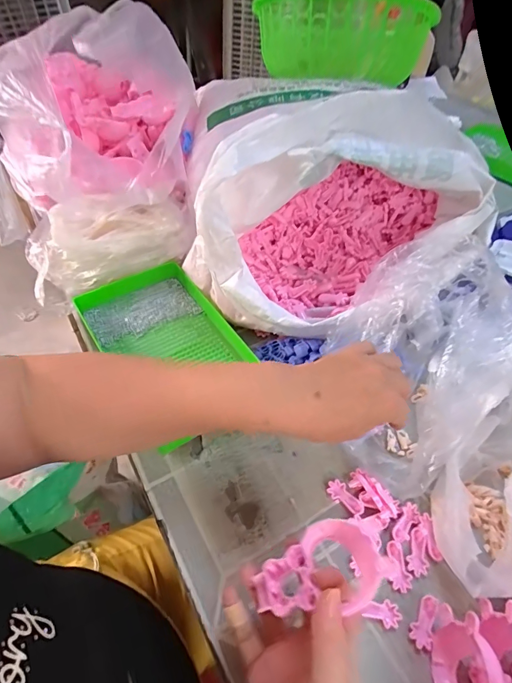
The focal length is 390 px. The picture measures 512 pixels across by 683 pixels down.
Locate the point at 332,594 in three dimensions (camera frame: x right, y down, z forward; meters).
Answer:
(0.050, 0.166, 0.257)

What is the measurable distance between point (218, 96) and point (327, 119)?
1.191ft

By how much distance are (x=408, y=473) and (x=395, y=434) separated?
58mm

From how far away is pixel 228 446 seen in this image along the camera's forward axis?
1.402 ft

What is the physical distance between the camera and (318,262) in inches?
23.47

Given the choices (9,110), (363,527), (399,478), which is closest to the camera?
(363,527)

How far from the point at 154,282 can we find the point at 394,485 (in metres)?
0.40

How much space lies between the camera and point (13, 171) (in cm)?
61.3

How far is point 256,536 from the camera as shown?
369 mm

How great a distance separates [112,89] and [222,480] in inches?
25.95

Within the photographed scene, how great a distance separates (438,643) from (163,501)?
0.27 metres

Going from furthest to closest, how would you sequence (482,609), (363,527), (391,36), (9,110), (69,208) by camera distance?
(391,36) → (69,208) → (9,110) → (482,609) → (363,527)

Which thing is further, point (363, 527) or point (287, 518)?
point (287, 518)

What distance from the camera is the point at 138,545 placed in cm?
47.7

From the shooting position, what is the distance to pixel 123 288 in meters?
0.54

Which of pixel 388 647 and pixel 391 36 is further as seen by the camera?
pixel 391 36

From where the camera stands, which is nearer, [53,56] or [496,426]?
[496,426]

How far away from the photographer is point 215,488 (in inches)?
15.61

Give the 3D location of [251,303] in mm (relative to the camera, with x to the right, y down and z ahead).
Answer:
(-5, -44, 449)

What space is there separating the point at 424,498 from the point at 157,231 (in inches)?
17.91

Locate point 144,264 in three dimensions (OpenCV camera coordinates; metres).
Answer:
(-0.150, -0.104, 0.530)

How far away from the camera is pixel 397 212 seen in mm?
618

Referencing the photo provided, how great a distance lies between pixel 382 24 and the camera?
0.60 m
